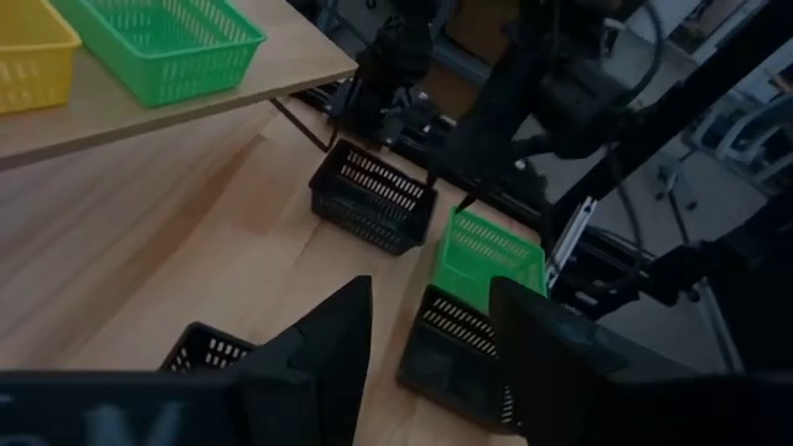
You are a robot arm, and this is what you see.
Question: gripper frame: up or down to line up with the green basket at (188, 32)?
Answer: up

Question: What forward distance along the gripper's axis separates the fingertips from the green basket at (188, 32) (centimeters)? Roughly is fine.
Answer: roughly 33 cm

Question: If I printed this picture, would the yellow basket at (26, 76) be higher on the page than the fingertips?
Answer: yes

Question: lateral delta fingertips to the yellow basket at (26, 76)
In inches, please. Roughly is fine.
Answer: left: 10 in

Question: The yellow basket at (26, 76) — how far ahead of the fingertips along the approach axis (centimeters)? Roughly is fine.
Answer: roughly 17 cm

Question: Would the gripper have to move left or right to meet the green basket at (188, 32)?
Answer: left

